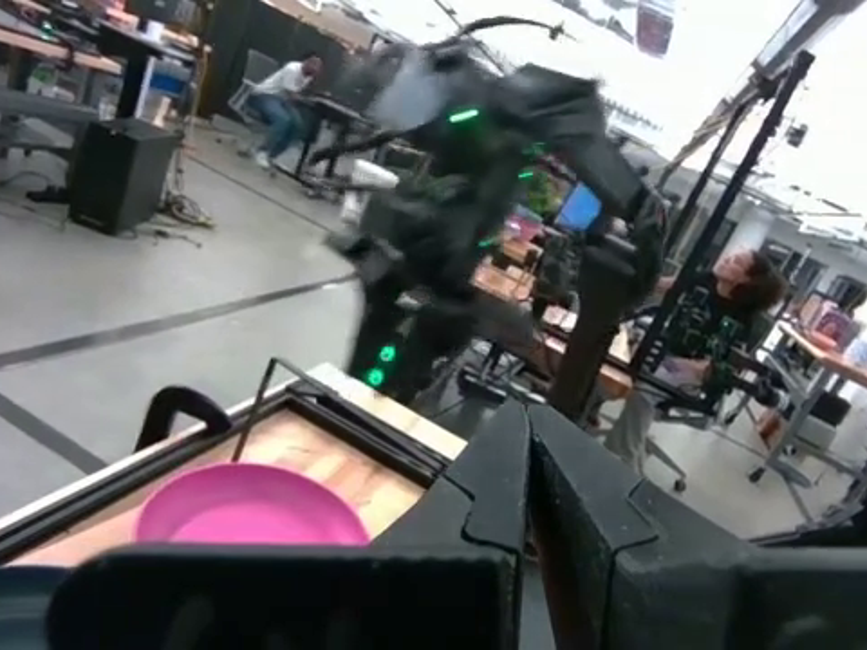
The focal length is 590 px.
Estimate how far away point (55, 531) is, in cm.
50.0
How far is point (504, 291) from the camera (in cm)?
218.9
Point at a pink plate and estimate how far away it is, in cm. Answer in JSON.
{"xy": [232, 502], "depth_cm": 55.9}
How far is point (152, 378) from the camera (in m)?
2.277
